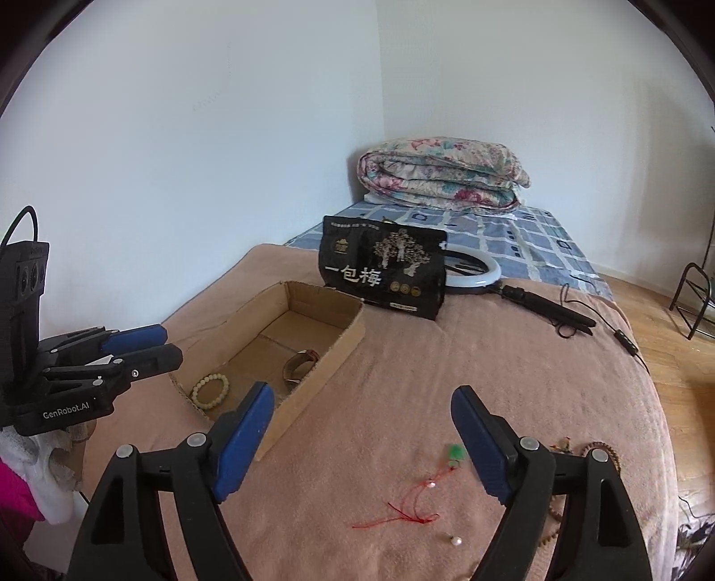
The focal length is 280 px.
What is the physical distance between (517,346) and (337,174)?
0.984 m

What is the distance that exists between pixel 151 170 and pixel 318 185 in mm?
664

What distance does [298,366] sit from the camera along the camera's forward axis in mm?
370

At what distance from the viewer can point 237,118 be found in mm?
532

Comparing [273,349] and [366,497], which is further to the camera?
[273,349]

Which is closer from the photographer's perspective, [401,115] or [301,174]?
[301,174]

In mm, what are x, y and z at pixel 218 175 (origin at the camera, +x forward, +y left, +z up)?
(550, 342, 330)

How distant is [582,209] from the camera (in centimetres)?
115.5

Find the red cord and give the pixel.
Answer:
(409, 507)

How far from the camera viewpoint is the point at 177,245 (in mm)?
502

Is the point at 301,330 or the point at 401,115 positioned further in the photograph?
the point at 401,115

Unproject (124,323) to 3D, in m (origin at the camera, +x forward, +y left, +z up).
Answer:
(0.409, 0.477, -0.026)

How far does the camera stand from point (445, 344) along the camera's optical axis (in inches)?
16.19

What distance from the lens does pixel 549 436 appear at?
0.253 metres

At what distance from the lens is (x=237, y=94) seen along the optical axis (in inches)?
19.52

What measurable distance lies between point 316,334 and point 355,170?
40.86 inches

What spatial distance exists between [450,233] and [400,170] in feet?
1.405

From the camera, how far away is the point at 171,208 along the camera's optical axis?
46.0 cm
